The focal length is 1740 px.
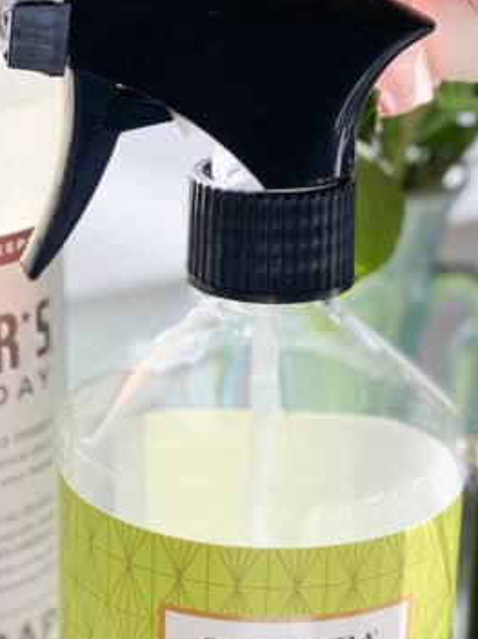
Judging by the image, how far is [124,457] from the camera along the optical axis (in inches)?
19.2

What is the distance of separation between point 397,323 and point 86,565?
151mm

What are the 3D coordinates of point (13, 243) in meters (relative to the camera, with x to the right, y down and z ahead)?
(-0.06, -0.02, 0.47)

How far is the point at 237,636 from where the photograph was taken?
0.43m

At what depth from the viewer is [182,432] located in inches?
19.4

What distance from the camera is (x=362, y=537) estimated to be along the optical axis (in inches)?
17.8

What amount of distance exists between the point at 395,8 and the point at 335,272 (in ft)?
0.22

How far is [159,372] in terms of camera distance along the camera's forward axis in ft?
1.61

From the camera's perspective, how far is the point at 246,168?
41 centimetres

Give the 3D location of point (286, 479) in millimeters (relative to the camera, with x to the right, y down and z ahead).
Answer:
(13, 45, 491)

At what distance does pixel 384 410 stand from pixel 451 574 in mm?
53

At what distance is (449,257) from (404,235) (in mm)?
224

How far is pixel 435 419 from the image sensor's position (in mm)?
490

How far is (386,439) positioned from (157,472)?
7cm

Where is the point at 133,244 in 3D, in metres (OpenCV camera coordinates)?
(-0.05, -0.03, 0.76)

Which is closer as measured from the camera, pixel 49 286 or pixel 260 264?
pixel 260 264

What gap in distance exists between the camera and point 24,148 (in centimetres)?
47

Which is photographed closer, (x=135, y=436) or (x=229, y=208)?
(x=229, y=208)

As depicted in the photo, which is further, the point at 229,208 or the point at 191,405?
the point at 191,405

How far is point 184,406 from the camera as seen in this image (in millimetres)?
494

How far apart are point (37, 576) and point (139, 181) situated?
352mm
